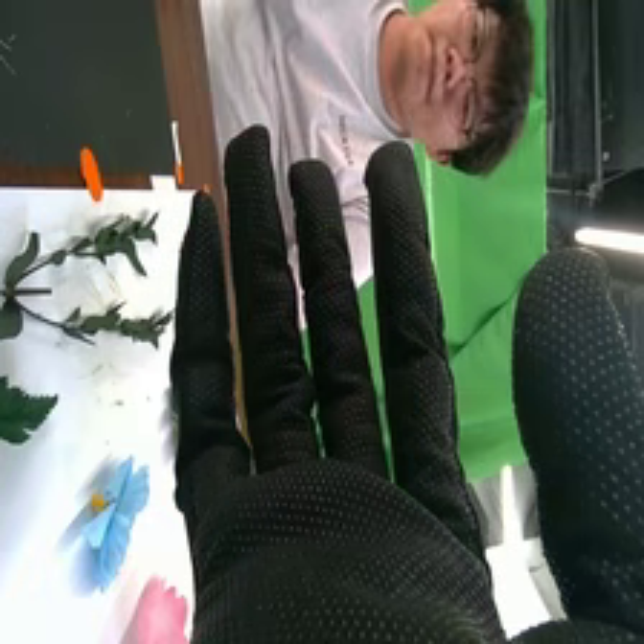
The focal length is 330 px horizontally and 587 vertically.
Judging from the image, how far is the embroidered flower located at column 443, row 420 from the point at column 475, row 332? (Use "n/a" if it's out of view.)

n/a

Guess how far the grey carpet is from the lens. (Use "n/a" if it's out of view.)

n/a

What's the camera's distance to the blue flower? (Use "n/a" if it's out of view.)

around 0.20 metres

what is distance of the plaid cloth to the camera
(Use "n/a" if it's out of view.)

n/a

